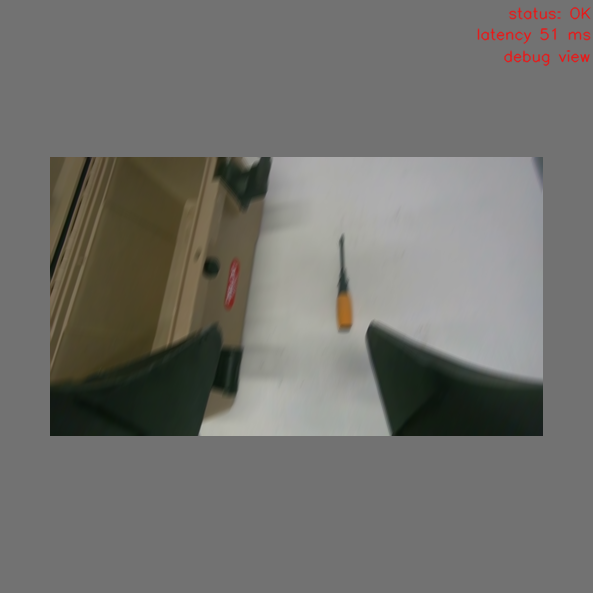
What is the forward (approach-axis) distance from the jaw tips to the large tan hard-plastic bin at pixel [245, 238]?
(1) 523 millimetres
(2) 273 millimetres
2
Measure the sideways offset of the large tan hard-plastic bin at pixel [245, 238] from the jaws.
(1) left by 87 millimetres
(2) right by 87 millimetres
1
